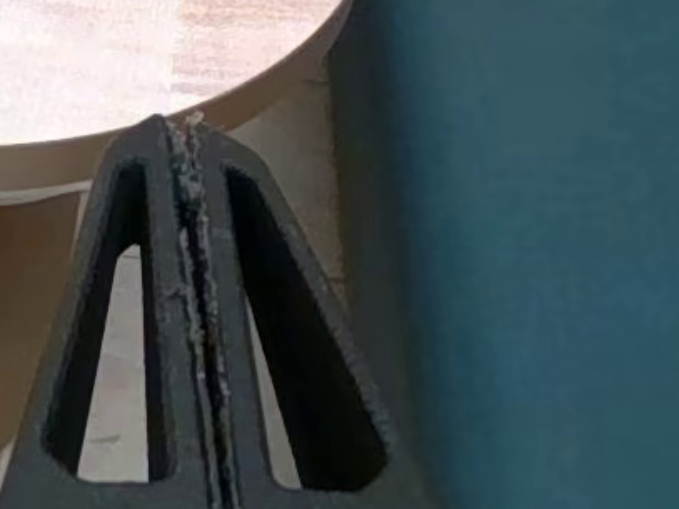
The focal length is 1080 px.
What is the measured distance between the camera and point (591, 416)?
2.227 feet

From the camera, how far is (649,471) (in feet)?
2.184

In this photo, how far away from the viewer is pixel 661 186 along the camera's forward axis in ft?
2.665

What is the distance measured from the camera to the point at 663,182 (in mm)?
813

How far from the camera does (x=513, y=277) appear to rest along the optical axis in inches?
28.82

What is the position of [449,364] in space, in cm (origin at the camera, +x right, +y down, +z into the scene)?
(6.3, 6.8, 70.8)

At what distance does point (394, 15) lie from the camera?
35.26 inches

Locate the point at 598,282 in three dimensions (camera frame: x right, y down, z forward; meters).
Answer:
(0.157, 0.017, 0.744)

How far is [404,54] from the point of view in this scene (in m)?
0.866

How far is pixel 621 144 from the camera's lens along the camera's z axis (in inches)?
32.62

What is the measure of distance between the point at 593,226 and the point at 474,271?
93mm

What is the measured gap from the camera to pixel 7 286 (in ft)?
3.707

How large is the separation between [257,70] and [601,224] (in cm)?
47.7

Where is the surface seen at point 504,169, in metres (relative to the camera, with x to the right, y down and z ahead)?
(0.108, -0.060, 0.790)
